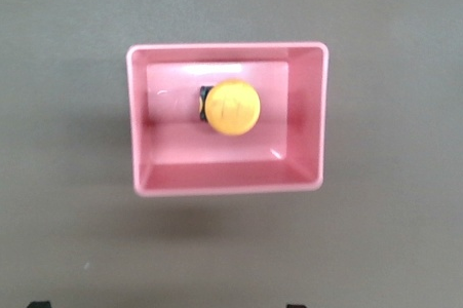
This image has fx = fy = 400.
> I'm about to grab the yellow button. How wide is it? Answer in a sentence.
Side to side, the width of the yellow button is about 3.9 cm.
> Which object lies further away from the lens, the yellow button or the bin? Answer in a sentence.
Between the bin and the yellow button, the one that lies farther from the camera is the bin.
